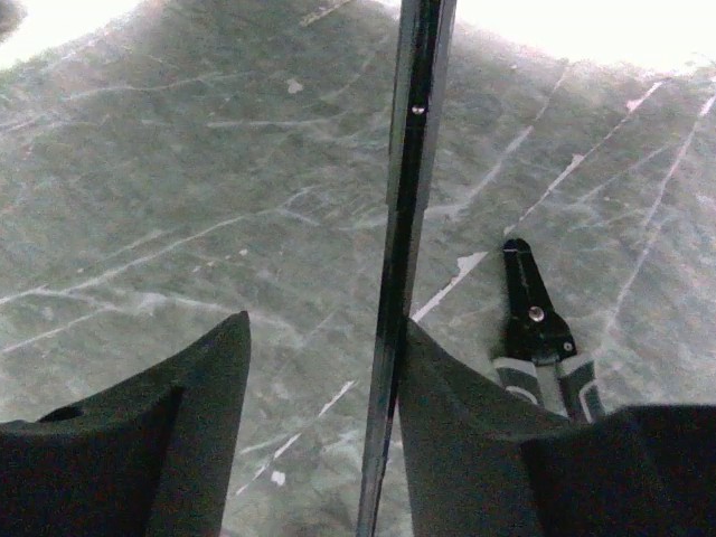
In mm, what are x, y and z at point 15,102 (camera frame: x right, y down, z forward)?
(-239, -116, 325)

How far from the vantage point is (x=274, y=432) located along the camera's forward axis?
0.250 meters

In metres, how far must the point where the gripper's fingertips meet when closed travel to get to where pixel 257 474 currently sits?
0.131

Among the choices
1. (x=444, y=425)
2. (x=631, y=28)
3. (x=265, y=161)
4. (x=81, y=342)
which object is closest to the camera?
(x=444, y=425)

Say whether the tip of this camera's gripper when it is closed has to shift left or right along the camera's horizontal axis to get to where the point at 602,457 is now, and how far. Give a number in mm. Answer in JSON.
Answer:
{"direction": "right", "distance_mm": 30}

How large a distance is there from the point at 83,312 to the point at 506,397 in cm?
25.6

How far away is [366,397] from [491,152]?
190mm

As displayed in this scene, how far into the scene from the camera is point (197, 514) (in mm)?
94

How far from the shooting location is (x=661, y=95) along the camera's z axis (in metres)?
0.376

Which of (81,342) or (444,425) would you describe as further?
(81,342)

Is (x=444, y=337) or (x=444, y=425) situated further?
(x=444, y=337)

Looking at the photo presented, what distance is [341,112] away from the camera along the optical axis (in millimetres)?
344

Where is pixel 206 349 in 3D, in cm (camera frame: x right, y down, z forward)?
(-3.5, 1.9, 11.0)

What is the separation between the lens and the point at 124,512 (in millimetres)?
64

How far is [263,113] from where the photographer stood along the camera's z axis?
13.30 inches

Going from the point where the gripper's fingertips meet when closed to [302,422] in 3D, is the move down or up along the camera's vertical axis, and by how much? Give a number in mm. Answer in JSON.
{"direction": "down", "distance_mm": 62}

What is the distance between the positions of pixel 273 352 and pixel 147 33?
27.2 cm

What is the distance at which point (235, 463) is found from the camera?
0.242 m

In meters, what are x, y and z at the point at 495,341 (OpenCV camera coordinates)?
(0.078, 0.042, 0.281)

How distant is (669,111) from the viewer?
370 mm

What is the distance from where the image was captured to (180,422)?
0.274ft

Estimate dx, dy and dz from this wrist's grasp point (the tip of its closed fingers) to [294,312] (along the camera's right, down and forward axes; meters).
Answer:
(-0.025, 0.007, 0.129)

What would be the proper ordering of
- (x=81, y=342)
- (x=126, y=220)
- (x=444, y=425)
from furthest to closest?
1. (x=126, y=220)
2. (x=81, y=342)
3. (x=444, y=425)

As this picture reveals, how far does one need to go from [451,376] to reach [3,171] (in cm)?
33.2

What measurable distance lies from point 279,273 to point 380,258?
0.062 metres

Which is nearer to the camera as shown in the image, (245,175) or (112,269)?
(112,269)

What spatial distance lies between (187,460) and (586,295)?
0.271 m
